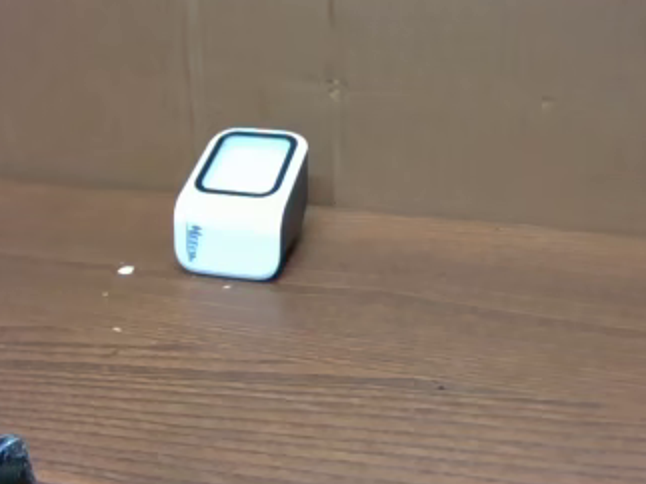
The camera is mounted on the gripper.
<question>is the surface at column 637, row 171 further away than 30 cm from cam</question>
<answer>Yes.</answer>
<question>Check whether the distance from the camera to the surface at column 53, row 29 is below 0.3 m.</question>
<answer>No.</answer>
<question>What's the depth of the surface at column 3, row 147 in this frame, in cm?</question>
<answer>Somewhere near 73.2 cm.</answer>
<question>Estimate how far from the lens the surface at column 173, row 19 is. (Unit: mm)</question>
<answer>I'd estimate 623 mm.</answer>
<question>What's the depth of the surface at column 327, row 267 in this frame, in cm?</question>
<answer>Depth: 54.4 cm.</answer>
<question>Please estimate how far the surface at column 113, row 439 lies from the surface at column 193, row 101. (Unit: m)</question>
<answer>Looks like 0.383 m.</answer>
